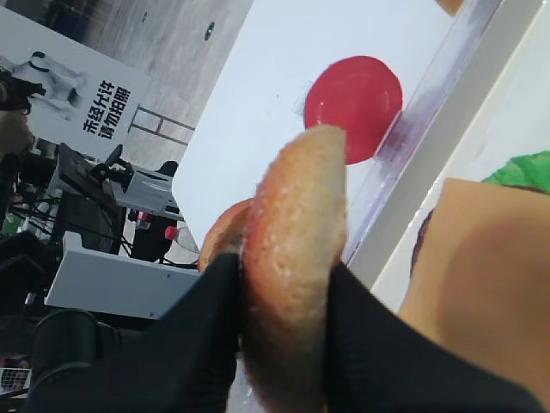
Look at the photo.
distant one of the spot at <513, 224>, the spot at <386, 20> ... the spot at <386, 20>
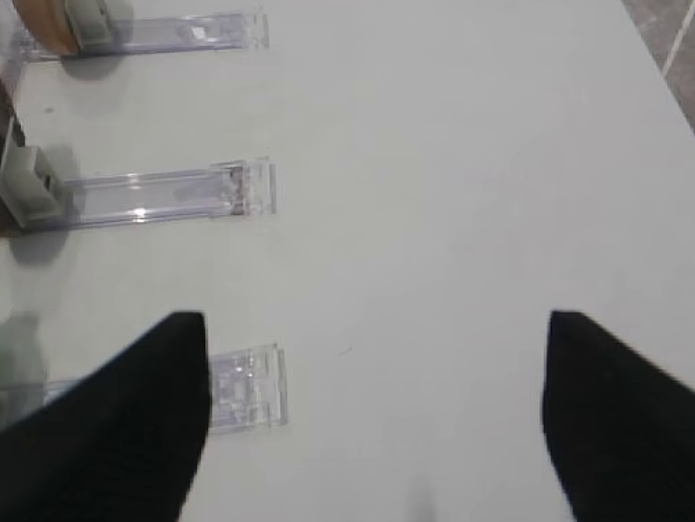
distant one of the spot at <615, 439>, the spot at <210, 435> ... the spot at <210, 435>
